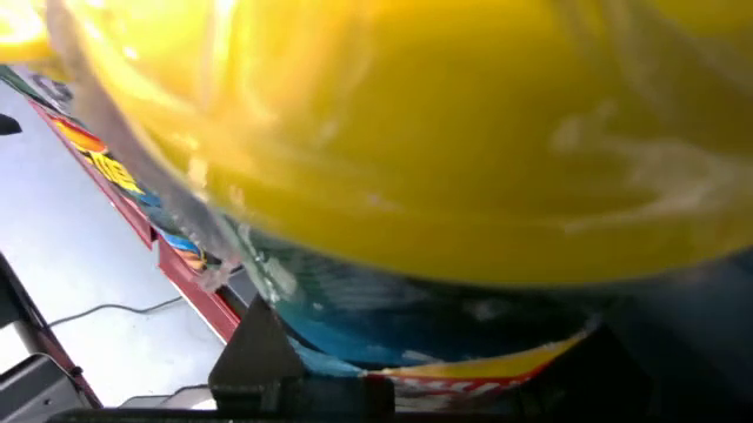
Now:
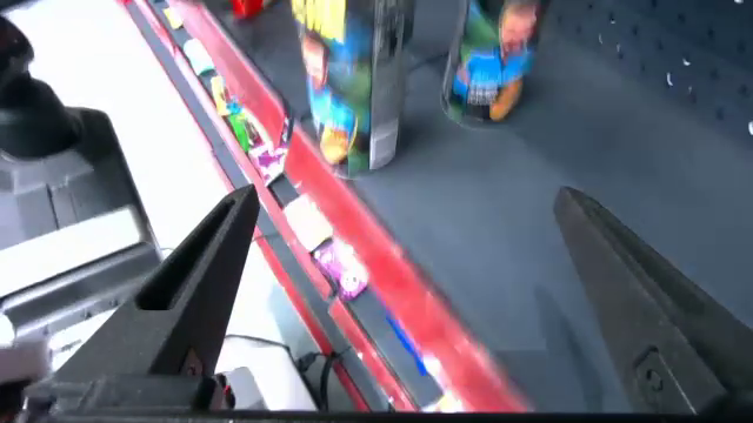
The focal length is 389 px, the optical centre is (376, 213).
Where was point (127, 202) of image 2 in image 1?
[10, 316]
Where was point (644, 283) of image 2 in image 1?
on the gripper
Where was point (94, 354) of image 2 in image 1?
on the gripper
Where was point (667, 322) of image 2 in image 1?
on the gripper
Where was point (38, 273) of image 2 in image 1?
out of view
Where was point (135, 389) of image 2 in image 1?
on the gripper
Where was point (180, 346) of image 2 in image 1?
on the gripper
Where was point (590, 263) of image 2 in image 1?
on the gripper
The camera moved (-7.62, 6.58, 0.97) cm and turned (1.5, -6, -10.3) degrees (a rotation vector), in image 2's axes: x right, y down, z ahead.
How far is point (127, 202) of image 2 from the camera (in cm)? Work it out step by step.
Match in image 1: (10, 316)
Lens distortion: small
Without the rotation = (10, 316) rotated by (-1.5, 6, 10.3) degrees = (67, 259)
Shift in x = 67 − 127 = -60 px
Pixels from centre = 67 − 376 = -309 px
Depth = (focal length × move right − pixels from centre × move ahead) ÷ shift = (389 × (-7.62) − (-309) × 0.97) ÷ (-60) = (-2964.18 − (-299.73)) ÷ (-60) = -2664.45 ÷ (-60) = 44.4 cm
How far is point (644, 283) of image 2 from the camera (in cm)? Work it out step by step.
Match in image 1: it moves with the camera, so can't triangulate
Estimated depth ≈ 8.4 cm
